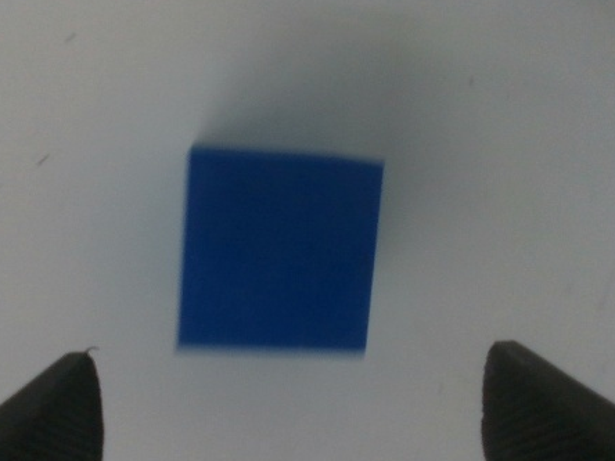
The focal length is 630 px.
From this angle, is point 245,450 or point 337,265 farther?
point 245,450

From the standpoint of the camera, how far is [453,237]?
221 millimetres

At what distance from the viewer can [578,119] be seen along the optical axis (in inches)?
8.74

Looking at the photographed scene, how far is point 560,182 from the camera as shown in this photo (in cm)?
22.4

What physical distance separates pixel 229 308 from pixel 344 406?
8.5cm

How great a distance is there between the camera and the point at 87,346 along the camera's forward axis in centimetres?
20.6

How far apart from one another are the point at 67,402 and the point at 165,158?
0.114 metres

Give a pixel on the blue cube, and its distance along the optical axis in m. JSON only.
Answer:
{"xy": [280, 251], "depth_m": 0.159}

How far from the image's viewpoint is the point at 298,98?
0.671 ft

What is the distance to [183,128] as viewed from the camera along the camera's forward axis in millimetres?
199

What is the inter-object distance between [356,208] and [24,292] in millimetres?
114

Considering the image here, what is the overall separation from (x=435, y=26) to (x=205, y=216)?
0.350 ft

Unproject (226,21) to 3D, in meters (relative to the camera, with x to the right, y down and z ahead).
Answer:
(-0.026, -0.066, 0.198)

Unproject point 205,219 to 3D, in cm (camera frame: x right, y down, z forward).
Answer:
(-2.5, -0.3, 15.5)

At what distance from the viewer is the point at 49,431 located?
91mm

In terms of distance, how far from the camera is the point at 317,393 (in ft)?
0.727

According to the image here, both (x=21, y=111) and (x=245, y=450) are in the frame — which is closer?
(x=21, y=111)

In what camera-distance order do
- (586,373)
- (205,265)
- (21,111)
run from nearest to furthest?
(205,265)
(21,111)
(586,373)
